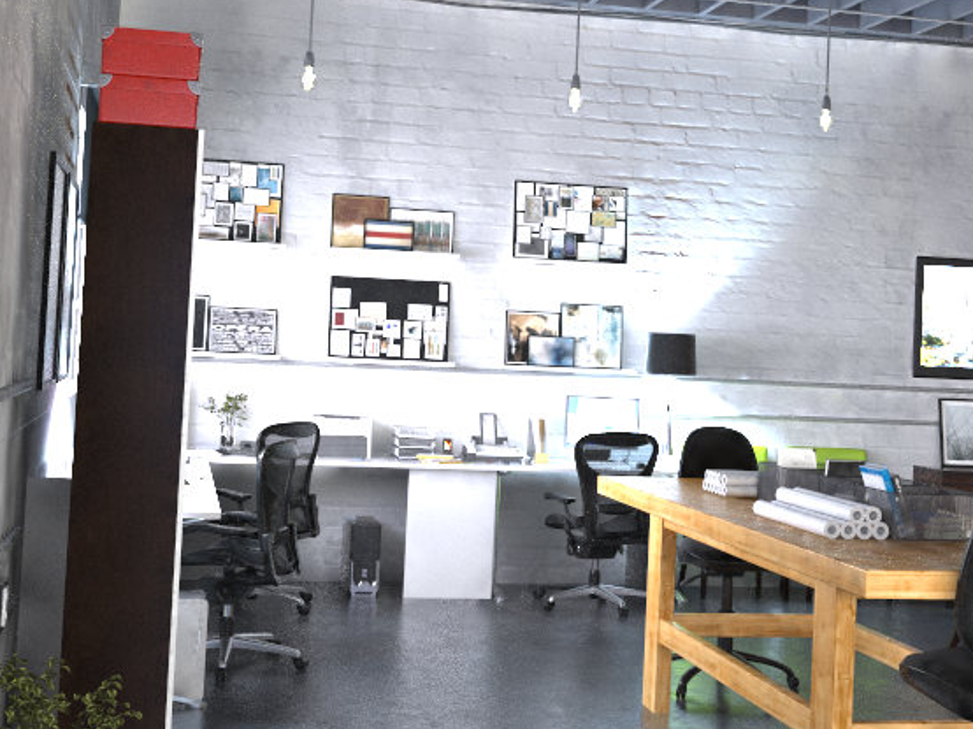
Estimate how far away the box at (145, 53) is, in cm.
426.7
